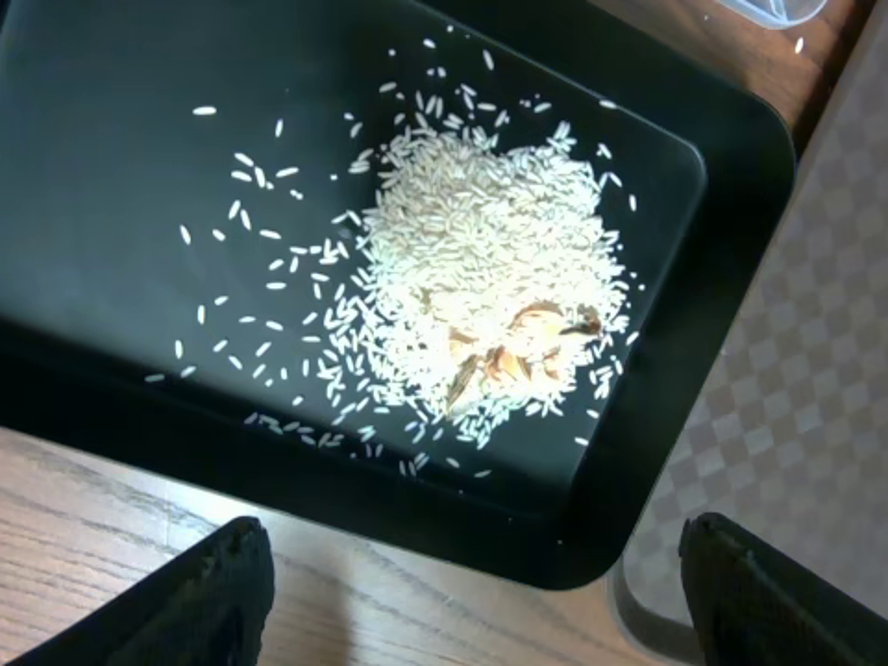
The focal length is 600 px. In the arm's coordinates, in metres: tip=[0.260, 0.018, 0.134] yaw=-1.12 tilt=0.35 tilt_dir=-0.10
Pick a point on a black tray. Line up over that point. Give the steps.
Black tray: pixel (535, 526)
Where the gripper would land: (400, 363)
Error right in the picture ≈ 0.055 m
Error up in the picture ≈ -0.070 m
Picture right, in the arm's axes = (cos(yaw), sin(yaw)) = (cos(-1.12), sin(-1.12)) = (0.436, -0.900)
Picture up, in the arm's axes = (-sin(yaw), cos(yaw)) = (0.900, 0.436)
Move = error right * picture right + error up * picture up = 0.055 * (0.436, -0.900) + (-0.070) * (0.900, 0.436) = (-0.039, -0.080) m
New position = tip + move = (0.260, 0.018) + (-0.039, -0.080) = (0.221, -0.062) m
Length of the move = sqrt((-0.039)^2 + (-0.080)^2) = 0.089 m
Lined up before the move (within 0.02 m)? 0.089 >= 0.02, so no
